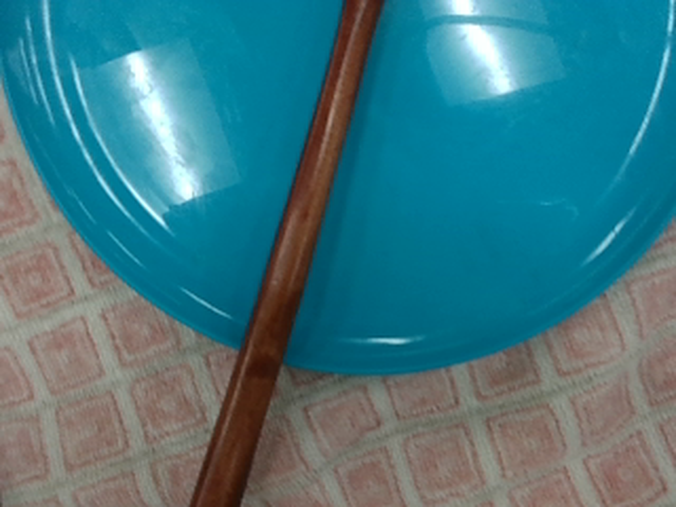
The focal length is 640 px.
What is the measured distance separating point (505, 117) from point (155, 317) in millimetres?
106

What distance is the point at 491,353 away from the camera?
0.160 m

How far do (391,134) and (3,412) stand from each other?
13.1 cm

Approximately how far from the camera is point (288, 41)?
0.158 m

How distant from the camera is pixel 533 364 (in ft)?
0.550

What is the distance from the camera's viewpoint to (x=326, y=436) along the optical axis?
17.3cm

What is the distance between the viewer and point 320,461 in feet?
0.575

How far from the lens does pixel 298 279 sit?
0.504 feet

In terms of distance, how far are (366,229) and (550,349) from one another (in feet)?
0.185

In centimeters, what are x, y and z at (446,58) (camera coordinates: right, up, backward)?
(2.4, 4.7, -15.7)

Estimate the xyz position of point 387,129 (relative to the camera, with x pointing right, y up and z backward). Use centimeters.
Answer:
(0.9, 3.0, -15.9)

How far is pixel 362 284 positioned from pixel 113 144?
0.233ft

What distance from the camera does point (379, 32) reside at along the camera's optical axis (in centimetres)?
15.7

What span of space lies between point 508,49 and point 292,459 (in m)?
0.119

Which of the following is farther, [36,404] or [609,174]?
[36,404]

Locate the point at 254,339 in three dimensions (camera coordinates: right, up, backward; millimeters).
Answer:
(-23, -21, -154)

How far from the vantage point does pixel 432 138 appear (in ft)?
0.519

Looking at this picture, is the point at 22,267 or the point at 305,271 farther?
the point at 22,267

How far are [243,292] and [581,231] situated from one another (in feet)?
0.275

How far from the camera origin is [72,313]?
0.178 m
